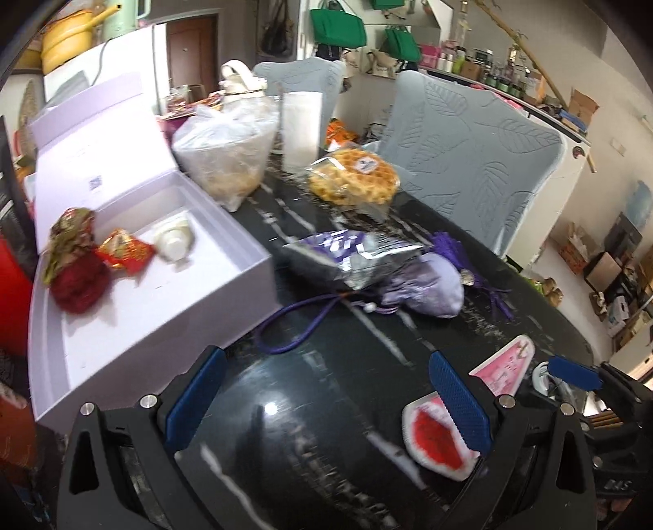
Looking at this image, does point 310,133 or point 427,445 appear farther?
point 310,133

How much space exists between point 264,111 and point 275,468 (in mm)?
391

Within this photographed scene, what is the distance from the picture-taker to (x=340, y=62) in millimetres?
463

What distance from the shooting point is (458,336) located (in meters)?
0.19

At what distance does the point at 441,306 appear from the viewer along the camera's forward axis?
19.0cm

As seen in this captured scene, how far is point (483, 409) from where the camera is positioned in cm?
6.2

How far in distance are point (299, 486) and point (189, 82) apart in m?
4.13

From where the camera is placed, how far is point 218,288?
141mm

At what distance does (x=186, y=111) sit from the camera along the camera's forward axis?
1.187 ft

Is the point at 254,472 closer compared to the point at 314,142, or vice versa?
the point at 254,472

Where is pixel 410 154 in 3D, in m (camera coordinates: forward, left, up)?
(0.539, -0.209, 0.298)

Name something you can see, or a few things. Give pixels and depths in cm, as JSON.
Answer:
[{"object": "lilac pouch", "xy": [425, 290], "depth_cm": 19.0}, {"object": "white cup", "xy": [302, 126], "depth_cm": 31.4}, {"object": "red packet", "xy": [125, 249], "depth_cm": 19.7}, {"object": "wrapped waffle", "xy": [355, 175], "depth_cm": 27.0}, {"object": "white open box", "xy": [229, 261], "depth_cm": 23.2}]

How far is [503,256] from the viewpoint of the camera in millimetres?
453

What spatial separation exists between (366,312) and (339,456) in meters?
0.12

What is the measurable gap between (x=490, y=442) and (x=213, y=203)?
0.24m

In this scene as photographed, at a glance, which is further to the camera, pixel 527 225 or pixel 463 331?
pixel 527 225

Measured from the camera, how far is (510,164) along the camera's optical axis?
1.246 feet

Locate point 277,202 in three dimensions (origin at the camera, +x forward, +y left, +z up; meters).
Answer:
(0.311, 0.062, 0.095)
